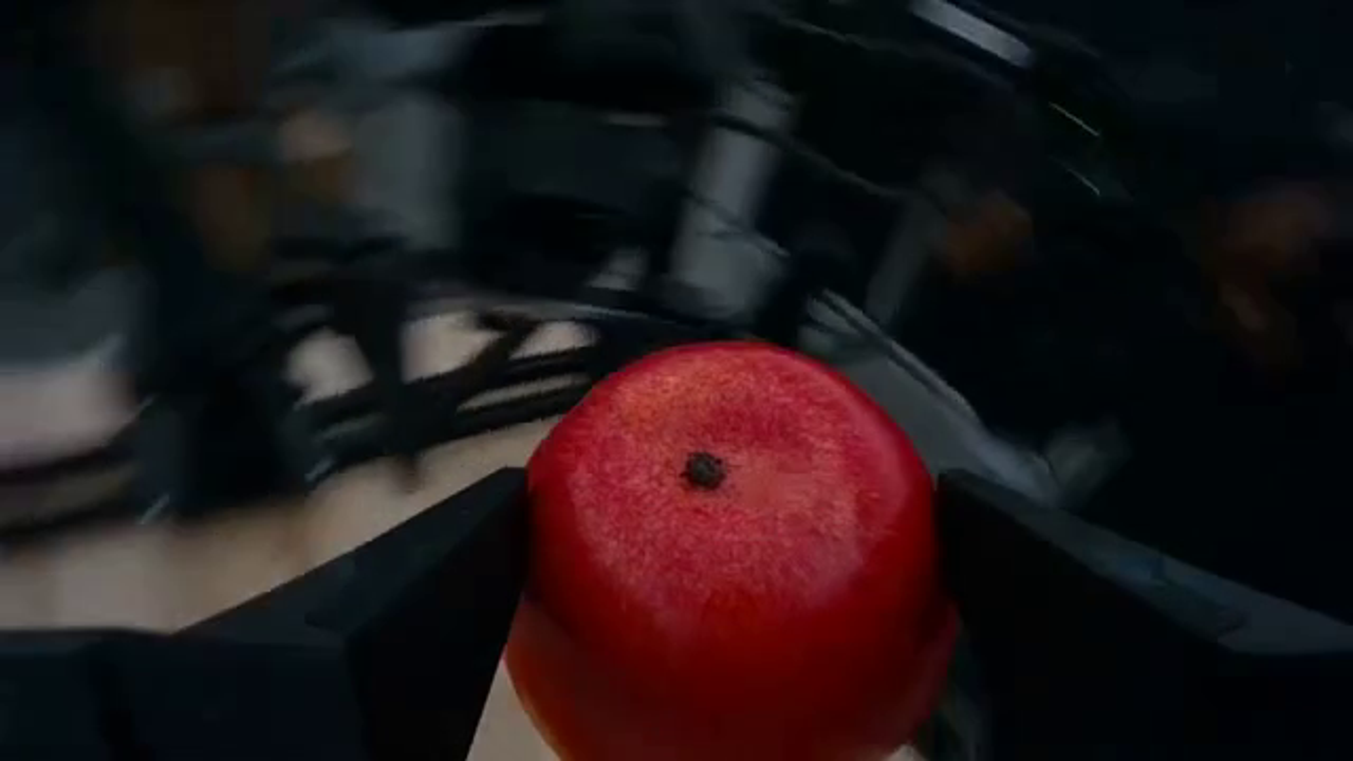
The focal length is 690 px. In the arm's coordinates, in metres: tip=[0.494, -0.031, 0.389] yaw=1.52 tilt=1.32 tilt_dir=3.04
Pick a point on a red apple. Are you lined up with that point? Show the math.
Red apple: pixel (730, 552)
Where the gripper would land if it went straight down: (744, 506)
Error right in the image ~ -0.006 m
Error up in the image ~ -0.018 m
Image right, in the arm's axes = (cos(yaw), sin(yaw)) = (cos(1.52), sin(1.52)) = (0.051, 0.999)
Image up, in the arm's axes = (-sin(yaw), cos(yaw)) = (-0.999, 0.051)
Move = error right * image right + error up * image up = -0.006 * (0.051, 0.999) + (-0.018) * (-0.999, 0.051) = (0.018, -0.007) m
Goal = tip + move = (0.494, -0.031) + (0.018, -0.007) = (0.512, -0.038) m
Distance to move = sqrt(0.018**2 + (-0.007)**2) = 0.019 m
Lined up (within 0.02 m)? 0.019 < 0.02, so yes
